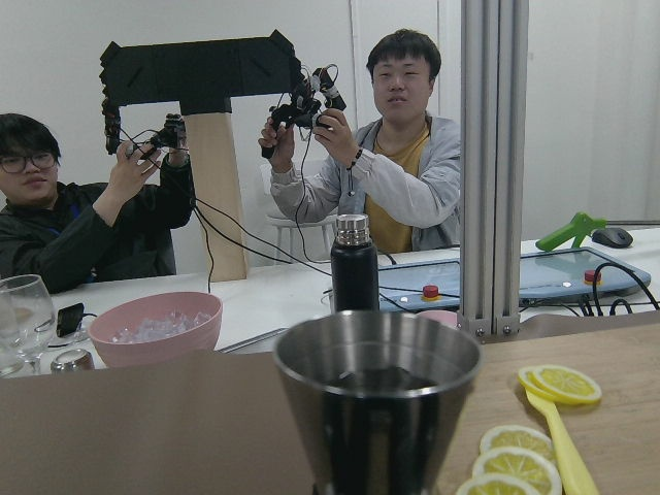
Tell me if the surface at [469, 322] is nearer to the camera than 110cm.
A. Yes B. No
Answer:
A.
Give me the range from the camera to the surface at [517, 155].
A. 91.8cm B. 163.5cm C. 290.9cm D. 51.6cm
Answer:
D.
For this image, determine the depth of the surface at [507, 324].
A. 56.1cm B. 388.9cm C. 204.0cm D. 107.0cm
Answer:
A.
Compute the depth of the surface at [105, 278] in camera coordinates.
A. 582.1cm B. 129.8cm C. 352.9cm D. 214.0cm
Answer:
B.
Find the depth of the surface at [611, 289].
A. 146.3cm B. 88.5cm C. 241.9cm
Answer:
B.
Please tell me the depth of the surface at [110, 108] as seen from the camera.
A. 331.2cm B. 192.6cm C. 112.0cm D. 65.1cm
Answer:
C.
